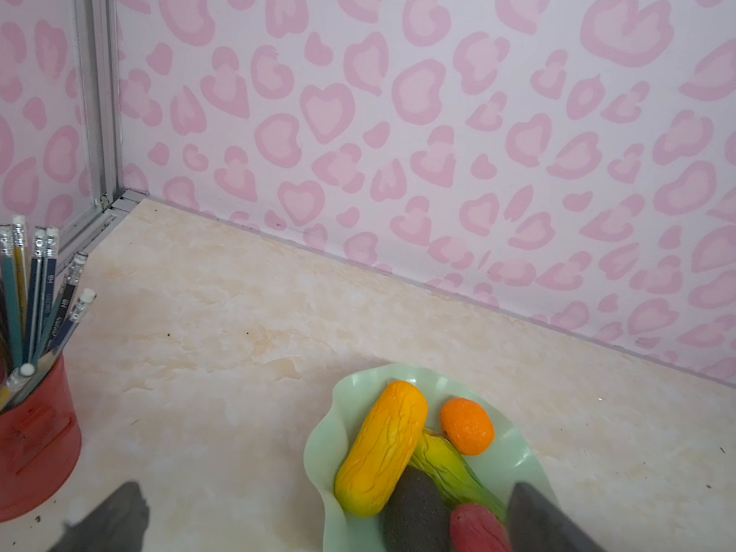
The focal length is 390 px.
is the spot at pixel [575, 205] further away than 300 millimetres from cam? yes
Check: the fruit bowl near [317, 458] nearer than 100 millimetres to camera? no
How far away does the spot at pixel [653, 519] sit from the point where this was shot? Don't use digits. four hundred fifty-nine millimetres
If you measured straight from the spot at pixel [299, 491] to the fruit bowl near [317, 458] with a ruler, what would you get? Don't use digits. forty-seven millimetres
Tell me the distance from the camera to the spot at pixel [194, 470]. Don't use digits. three hundred nine millimetres
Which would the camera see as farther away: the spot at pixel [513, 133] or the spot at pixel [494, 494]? the spot at pixel [513, 133]
